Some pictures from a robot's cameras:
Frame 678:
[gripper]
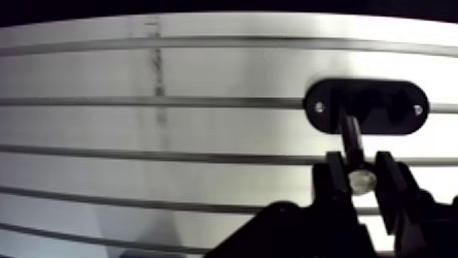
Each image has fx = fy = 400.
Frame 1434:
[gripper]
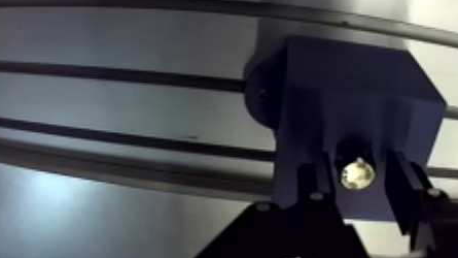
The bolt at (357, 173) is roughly 15mm across.
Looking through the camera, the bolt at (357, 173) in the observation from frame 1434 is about 174mm away.
